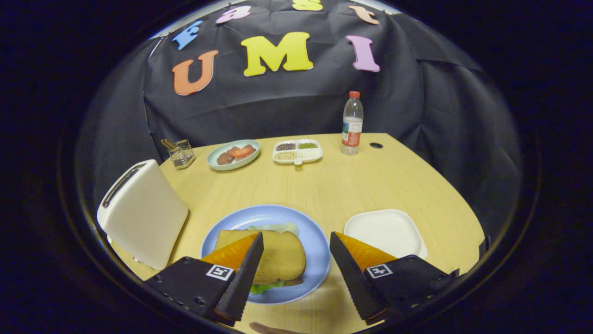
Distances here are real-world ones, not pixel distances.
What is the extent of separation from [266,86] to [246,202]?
641mm

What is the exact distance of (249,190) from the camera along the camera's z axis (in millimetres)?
353

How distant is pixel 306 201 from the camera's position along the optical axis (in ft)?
1.03

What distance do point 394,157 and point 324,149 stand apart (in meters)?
0.26

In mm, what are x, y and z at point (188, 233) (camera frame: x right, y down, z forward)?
(-236, 152, 217)

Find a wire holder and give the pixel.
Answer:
(180, 152)

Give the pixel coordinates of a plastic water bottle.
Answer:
(352, 123)

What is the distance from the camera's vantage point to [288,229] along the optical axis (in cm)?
22.7

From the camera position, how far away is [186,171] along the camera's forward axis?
0.45 metres

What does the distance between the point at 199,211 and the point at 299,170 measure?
29.4 cm

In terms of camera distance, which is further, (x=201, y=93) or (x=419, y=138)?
(x=419, y=138)

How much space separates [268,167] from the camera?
0.44 m

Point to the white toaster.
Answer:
(141, 213)

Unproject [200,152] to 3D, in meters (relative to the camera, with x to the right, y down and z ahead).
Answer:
(-0.480, -0.095, 0.593)

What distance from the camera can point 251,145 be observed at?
1.790 ft

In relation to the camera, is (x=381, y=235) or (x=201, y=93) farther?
(x=201, y=93)

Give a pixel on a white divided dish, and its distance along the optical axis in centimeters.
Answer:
(297, 151), 48.6 centimeters

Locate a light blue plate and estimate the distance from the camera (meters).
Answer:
(315,241), 0.203 meters

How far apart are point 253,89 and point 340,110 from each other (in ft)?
1.55

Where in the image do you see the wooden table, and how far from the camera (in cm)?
[324,185], 35.5 cm

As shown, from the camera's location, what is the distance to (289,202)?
0.32 metres

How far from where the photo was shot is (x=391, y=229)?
21.5 cm

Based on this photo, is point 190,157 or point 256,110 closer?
point 190,157
